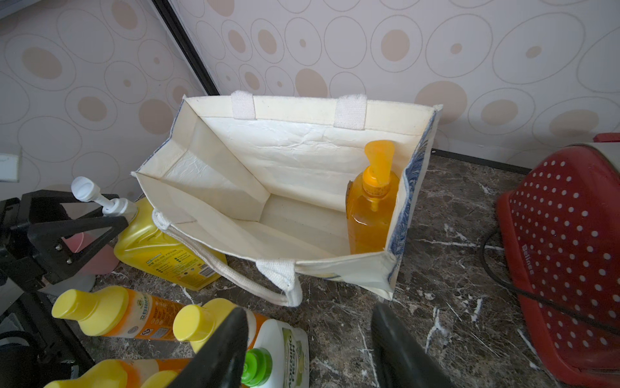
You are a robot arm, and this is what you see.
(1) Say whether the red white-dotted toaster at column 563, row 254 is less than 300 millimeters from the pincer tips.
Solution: No.
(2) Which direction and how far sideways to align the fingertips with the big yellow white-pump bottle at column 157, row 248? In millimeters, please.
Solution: Left: 235 millimeters.
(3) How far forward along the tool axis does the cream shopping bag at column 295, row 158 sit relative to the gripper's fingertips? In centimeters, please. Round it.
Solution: 29 centimeters.
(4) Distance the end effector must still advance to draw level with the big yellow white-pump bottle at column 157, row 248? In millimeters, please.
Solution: 198 millimeters.
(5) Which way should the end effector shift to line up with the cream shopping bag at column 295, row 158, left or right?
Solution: Left.
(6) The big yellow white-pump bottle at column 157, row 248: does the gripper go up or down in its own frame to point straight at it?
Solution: Down.
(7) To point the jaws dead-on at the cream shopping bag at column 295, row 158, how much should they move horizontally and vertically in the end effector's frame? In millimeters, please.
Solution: Left: 26 millimeters; down: 27 millimeters.
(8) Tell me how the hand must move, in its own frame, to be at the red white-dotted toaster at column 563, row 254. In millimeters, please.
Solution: Right: 323 millimeters; down: 101 millimeters; forward: 154 millimeters.
